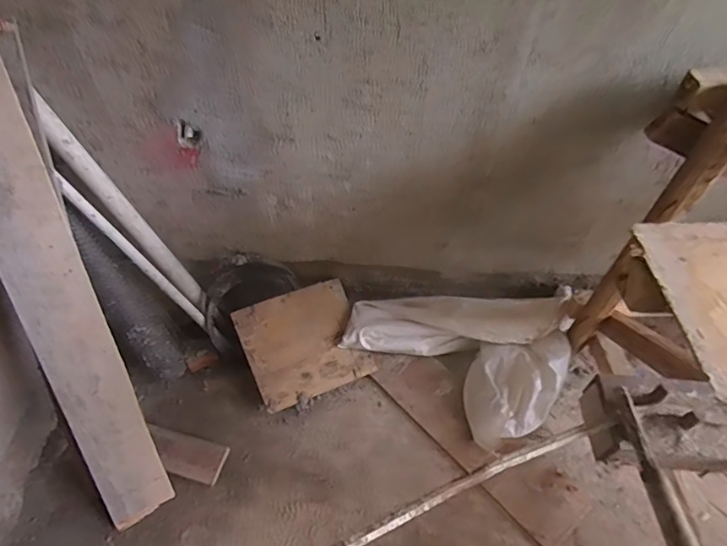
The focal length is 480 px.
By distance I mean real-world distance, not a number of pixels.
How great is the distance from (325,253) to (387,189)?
318mm

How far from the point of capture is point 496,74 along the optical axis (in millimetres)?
1065

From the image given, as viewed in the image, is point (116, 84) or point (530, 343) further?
point (530, 343)

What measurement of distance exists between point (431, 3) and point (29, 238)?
95.2cm

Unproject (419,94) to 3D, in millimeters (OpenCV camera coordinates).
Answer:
(122, -401, 1099)

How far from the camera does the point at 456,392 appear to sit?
4.995ft

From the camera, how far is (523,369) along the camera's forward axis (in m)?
1.466

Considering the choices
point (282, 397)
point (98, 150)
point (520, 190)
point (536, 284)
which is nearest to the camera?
point (98, 150)

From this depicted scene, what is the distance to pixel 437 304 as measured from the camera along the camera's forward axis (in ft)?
5.244

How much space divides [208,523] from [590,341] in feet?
3.920

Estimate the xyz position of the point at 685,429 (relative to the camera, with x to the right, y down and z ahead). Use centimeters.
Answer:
(29.6, 14.5, 47.8)

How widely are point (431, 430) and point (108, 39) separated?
4.267ft

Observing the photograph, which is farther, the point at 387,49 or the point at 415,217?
the point at 415,217

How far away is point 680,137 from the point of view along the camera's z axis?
40.52 inches

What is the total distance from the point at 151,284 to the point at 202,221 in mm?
263

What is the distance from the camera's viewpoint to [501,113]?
3.725 ft

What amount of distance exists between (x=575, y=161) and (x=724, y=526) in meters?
0.993

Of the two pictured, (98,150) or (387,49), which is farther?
(98,150)

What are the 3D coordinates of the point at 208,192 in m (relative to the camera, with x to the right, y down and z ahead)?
(-0.433, -0.225, 1.307)

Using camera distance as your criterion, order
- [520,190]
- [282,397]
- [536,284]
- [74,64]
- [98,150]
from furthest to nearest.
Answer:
[536,284], [282,397], [520,190], [98,150], [74,64]

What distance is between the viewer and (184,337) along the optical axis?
1.542 metres

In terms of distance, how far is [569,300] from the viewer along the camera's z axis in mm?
1459

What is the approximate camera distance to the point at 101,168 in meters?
1.216
